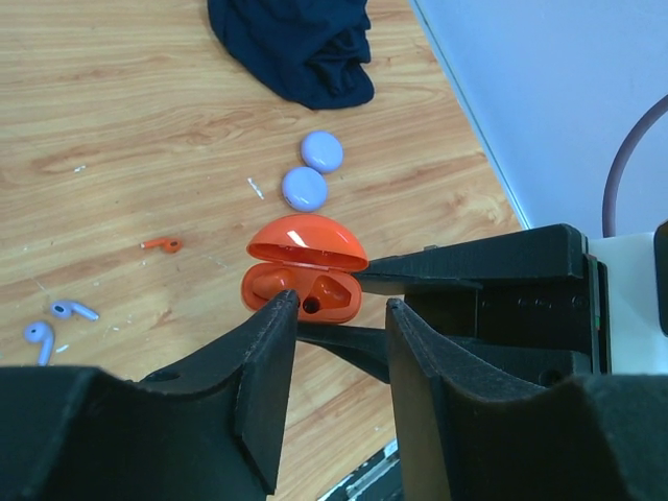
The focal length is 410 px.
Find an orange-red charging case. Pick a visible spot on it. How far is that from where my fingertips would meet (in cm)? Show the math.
Where the fingertips would meet: at (338, 305), depth: about 14.9 cm
Orange-red charging case: at (309, 253), depth: about 15.5 cm
Forward = object depth - fingertip depth = 15.5 - 14.9 = 0.6 cm
Right of the fingertips: about -1.1 cm
Down from the fingertips: about -1.9 cm
Straight-line distance = sqrt(forward^2 + right^2 + down^2) = sqrt(0.6^2 + (-1.1)^2 + (-1.9)^2) = 2.3 cm
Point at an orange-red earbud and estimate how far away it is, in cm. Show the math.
Pixel: (277, 281)
Opposite edges: (254, 292), (292, 274)
Apparent size = sqrt((292 - 254)^2 + (292 - 274)^2) = 42 px
True size: about 1.6 cm
Distance = focal length * true size / apparent size = 410 * 1.6 / 42 = 15.6 cm
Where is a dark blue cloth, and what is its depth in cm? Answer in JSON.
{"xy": [305, 47], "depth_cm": 42.2}
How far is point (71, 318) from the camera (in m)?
0.315
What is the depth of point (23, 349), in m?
0.296
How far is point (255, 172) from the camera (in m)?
0.428
